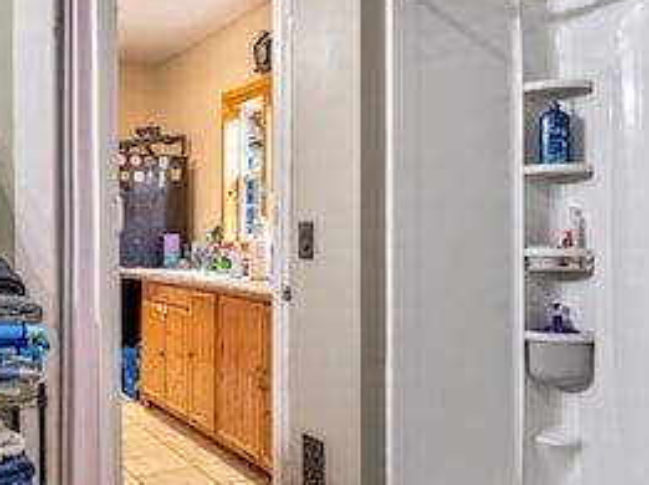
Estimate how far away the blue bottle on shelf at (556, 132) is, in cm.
265.0
